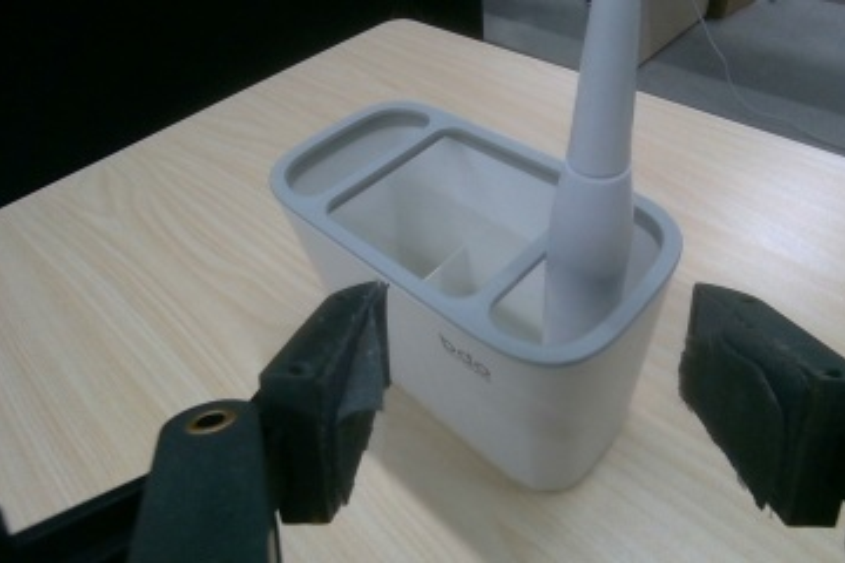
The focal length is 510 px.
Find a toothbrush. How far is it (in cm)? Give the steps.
Position in the image: (587, 245)
Opposite edges: (563, 170), (629, 174)
Apparent span = sqrt((629 - 563)^2 + (174 - 170)^2) = 66 px
True span ≈ 1.6 cm
Depth = focal length * true span / apparent span = 510 * 1.6 / 66 = 12.4 cm
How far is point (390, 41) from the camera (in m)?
0.531
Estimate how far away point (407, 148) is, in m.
0.203
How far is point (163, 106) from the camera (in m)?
0.837
